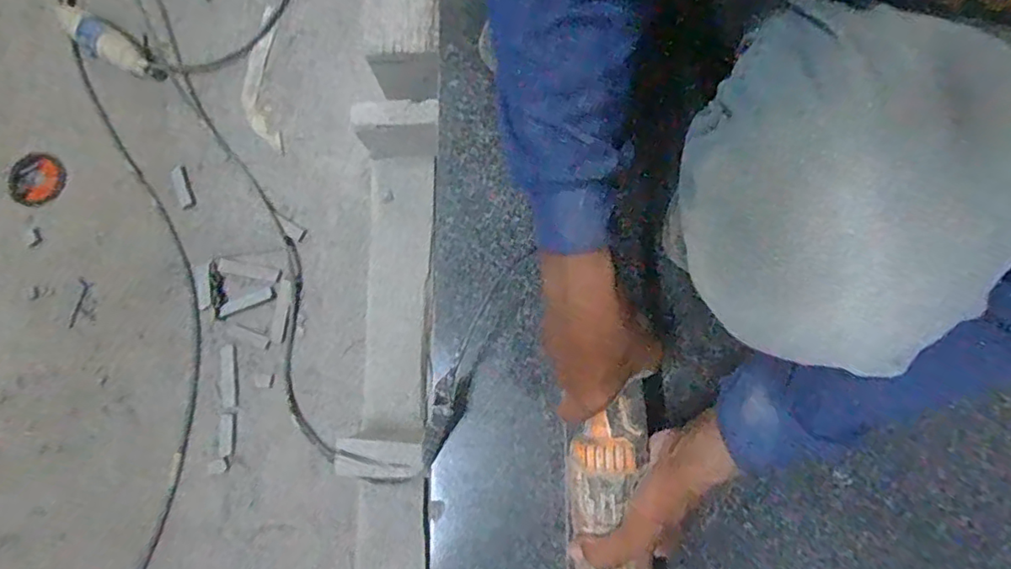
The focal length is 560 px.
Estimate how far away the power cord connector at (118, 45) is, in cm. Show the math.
Opposite edges: (56, 14), (167, 75)
Real size ≈ 18.8 cm
Size in the image = √((167 − 56)² + (75 − 14)²) = 127 px
Depth = focal length × real size ÷ size in the image = 560 × 18.8 ÷ 127 = 82.9 cm
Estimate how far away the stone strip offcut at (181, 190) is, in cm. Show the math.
Opposite edges: (175, 166), (188, 208)
Real size ≈ 6.4 cm
Size in the image = √((188 − 175)² + (208 − 166)²) = 44 px
Depth = focal length × real size ÷ size in the image = 560 × 6.4 ÷ 44 = 81.5 cm
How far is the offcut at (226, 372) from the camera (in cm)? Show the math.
Opposite edges: (227, 344), (227, 408)
Real size ≈ 8.8 cm
Size in the image = 408 − 344 = 64 px
Depth = focal length × real size ÷ size in the image = 560 × 8.8 ÷ 64 = 77.0 cm
